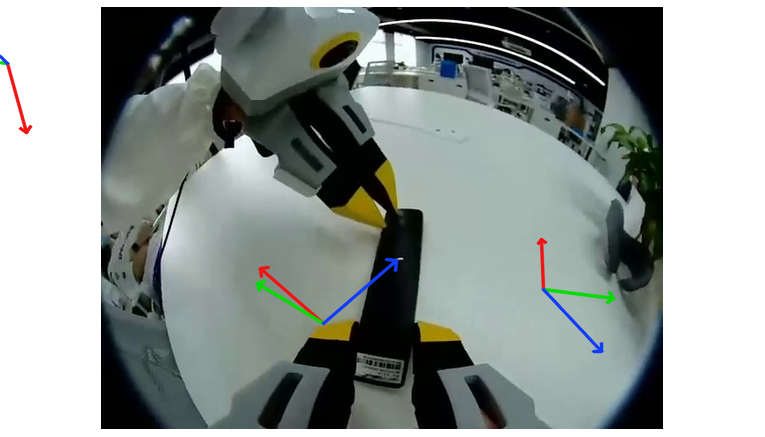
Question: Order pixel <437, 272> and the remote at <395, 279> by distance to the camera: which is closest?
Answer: the remote at <395, 279>

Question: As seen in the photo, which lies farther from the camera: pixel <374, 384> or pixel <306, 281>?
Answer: pixel <306, 281>

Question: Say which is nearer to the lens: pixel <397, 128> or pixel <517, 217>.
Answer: pixel <517, 217>

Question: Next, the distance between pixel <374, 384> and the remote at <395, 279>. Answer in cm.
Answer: ~7.9 cm

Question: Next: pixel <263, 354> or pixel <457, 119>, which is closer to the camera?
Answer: pixel <263, 354>

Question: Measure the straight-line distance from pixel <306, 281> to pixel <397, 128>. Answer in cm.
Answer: ~34.7 cm

